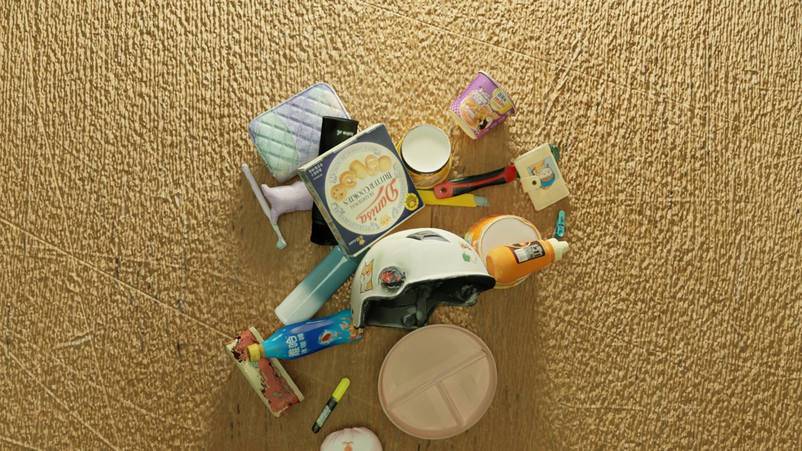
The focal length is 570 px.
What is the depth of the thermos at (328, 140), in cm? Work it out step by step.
Edge pixels: (340, 117), (322, 245)
Actual size across the line of sight: about 24.9 cm
Size in the image = sqrt((340 - 322)^2 + (245 - 117)^2) = 129 px
Distance = focal length * actual size / size in the image = 570 * 24.9 / 129 = 110.0 cm
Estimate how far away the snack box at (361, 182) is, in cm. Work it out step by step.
Edge pixels: (338, 144), (388, 233)
Actual size across the line of sight: about 18.6 cm
Size in the image = sqrt((388 - 338)^2 + (233 - 144)^2) = 102 px
Distance = focal length * actual size / size in the image = 570 * 18.6 / 102 = 103.9 cm
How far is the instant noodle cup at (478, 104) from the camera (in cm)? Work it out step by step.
Edge pixels: (458, 125), (502, 87)
Actual size across the line of sight: about 11.4 cm
Size in the image = sqrt((502 - 458)^2 + (125 - 87)^2) = 58 px
Distance = focal length * actual size / size in the image = 570 * 11.4 / 58 = 112.0 cm
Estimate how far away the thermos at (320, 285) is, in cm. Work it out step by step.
Edge pixels: (365, 250), (296, 323)
Actual size across the line of sight: about 19.2 cm
Size in the image = sqrt((365 - 296)^2 + (323 - 250)^2) = 100 px
Distance = focal length * actual size / size in the image = 570 * 19.2 / 100 = 109.4 cm
